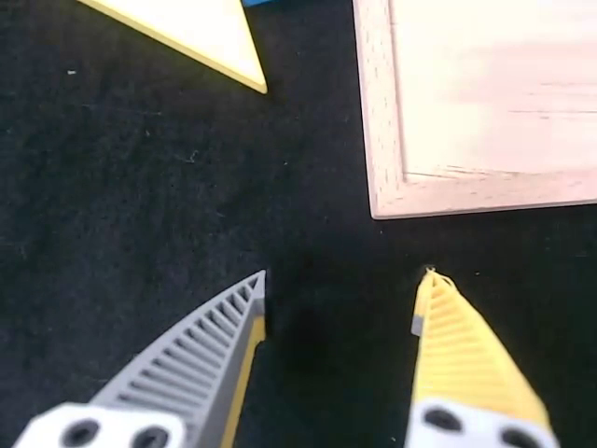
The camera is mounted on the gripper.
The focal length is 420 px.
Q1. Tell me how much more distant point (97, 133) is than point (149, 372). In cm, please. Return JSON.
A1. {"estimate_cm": 5.4}

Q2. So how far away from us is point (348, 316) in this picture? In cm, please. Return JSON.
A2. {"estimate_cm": 13.4}

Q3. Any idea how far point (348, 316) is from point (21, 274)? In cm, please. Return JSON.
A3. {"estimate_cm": 10.5}

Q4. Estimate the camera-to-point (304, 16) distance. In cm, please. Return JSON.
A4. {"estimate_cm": 14.5}

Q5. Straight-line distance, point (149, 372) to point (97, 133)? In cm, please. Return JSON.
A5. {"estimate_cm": 8.7}

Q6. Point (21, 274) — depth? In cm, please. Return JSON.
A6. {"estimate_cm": 13.6}

